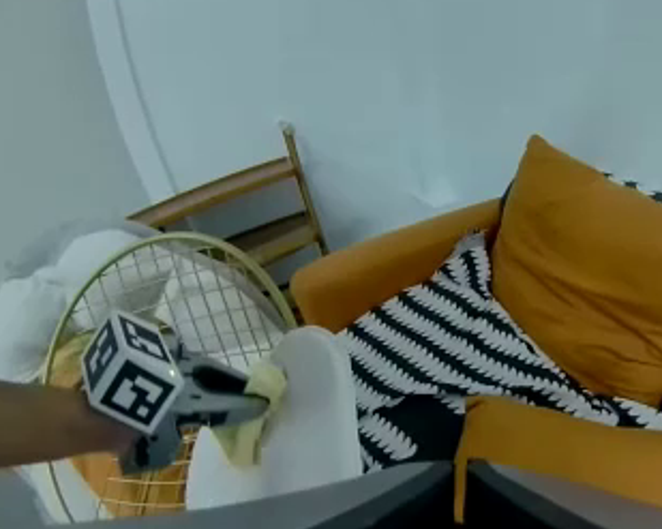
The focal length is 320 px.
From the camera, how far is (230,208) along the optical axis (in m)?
1.40

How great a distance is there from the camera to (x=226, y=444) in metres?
0.41

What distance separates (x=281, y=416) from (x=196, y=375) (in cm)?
11.1

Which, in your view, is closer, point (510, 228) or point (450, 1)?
point (510, 228)

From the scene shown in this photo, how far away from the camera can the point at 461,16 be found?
32.46 inches

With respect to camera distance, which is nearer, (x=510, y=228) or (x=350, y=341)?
(x=510, y=228)

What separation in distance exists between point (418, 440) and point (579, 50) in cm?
85.1

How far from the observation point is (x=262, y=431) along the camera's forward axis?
41.0cm

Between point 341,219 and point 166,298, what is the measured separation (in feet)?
2.88

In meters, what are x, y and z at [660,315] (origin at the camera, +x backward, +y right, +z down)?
(-0.299, 0.464, 0.065)

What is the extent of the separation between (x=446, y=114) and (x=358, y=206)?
1.856 feet

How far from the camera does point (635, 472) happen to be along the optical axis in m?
0.21

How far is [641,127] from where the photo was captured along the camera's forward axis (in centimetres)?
40.7

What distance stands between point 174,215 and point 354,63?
815mm

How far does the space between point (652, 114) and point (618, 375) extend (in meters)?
0.50

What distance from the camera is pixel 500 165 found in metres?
0.88

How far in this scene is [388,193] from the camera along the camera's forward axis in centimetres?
146.6

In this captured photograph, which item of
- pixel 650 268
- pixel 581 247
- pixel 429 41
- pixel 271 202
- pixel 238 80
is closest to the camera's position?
pixel 650 268

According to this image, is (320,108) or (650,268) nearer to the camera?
(650,268)

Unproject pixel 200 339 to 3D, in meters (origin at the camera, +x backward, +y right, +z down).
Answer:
(-0.818, -0.323, 0.172)

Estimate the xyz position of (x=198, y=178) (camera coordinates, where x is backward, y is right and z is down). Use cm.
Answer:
(-131.9, -52.0, -32.6)

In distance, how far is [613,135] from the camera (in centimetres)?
47.4

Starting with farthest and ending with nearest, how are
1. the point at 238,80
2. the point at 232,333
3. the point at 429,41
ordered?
the point at 238,80 > the point at 429,41 > the point at 232,333
